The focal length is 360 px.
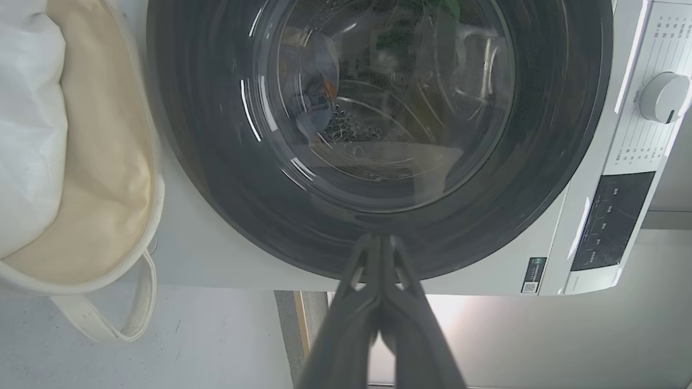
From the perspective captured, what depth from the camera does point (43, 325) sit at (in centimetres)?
55.4

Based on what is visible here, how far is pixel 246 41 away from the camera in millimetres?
417

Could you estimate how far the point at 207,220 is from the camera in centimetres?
55.1

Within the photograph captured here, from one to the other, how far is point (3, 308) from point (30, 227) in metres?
0.208

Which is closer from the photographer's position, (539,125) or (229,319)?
(539,125)

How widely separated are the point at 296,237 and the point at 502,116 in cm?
30.2

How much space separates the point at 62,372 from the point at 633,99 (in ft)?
2.968

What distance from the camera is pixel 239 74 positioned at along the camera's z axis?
1.409ft

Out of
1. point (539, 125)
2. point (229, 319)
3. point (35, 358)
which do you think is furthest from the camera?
point (229, 319)

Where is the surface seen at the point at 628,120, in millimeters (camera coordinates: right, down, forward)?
(348, -92, 402)

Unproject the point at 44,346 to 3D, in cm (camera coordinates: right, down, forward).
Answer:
(-43.9, 22.3, 55.2)

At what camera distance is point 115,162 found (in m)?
0.458

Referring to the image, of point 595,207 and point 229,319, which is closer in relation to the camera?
point 595,207

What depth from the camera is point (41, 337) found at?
1.797 ft

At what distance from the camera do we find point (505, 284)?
1.615 ft

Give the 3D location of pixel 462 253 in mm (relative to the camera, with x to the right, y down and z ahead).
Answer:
(146, 75, 435)

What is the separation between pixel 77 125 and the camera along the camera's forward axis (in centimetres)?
45.8

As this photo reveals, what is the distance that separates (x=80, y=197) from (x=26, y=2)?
0.673 feet

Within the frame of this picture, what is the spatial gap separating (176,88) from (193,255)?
11.27 inches

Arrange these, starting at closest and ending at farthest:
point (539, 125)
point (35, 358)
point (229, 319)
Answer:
1. point (539, 125)
2. point (35, 358)
3. point (229, 319)

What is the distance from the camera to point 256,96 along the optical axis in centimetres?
45.9

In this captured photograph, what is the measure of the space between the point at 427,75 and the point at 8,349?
656mm
